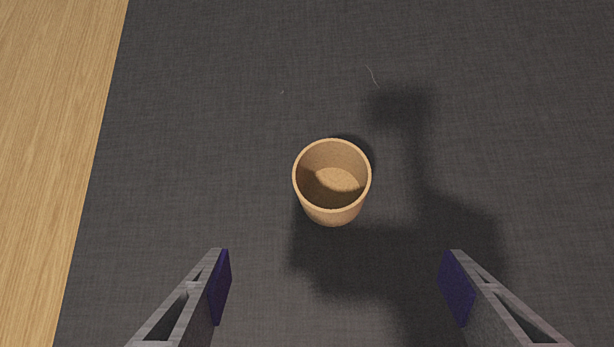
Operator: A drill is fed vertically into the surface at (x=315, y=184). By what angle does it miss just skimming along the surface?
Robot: approx. 90°
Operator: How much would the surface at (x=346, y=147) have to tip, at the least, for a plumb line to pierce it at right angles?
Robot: approx. 89°
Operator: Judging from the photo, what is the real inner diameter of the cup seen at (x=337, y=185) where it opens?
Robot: approx. 0.043 metres
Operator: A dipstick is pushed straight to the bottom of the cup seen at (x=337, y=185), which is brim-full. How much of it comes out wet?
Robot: approx. 0.046 metres
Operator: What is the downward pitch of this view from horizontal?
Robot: approx. 70°
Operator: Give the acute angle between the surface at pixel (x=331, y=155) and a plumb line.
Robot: approx. 0°
